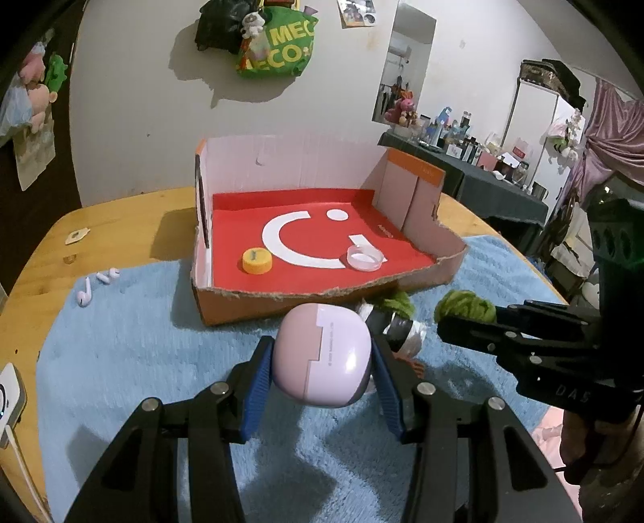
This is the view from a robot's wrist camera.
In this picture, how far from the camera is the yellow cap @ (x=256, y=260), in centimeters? 23.4 centimeters
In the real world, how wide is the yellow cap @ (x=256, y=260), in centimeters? 2.9 centimeters
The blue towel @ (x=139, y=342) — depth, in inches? 6.3 inches
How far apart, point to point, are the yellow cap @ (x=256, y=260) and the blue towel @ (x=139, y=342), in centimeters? 13.5 centimeters
